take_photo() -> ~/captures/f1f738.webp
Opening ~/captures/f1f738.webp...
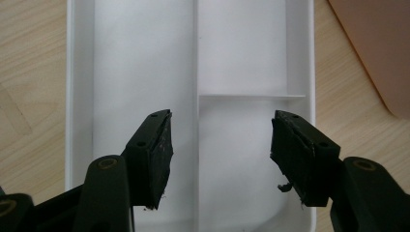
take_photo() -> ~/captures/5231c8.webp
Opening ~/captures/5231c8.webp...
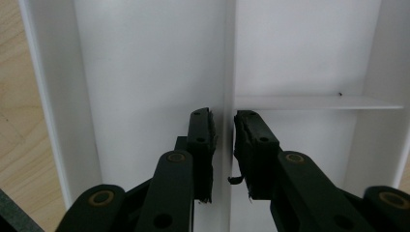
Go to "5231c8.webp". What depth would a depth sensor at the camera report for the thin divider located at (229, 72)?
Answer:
~106 millimetres
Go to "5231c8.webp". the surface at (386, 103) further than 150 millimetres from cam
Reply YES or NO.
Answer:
NO
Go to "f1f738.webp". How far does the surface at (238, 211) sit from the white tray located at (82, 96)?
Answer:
~143 millimetres
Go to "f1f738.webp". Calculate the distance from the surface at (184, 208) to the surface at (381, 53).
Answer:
~187 millimetres
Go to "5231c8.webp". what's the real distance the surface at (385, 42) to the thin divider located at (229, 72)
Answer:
~79 millimetres
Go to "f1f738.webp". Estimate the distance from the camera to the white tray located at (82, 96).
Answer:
~149 millimetres
